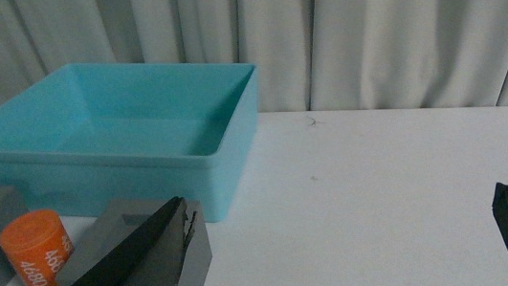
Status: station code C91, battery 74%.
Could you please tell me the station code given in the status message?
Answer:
C91
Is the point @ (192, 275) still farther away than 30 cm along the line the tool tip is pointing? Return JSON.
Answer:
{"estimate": false}
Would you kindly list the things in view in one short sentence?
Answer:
There is a teal bin, an orange cylinder with printed text, a white surface, a pale curtain, and dark gripper parts at the edges.
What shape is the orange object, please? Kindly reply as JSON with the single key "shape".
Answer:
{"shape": "cylinder"}
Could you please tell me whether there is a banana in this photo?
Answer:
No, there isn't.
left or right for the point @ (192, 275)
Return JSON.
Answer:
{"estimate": "left"}
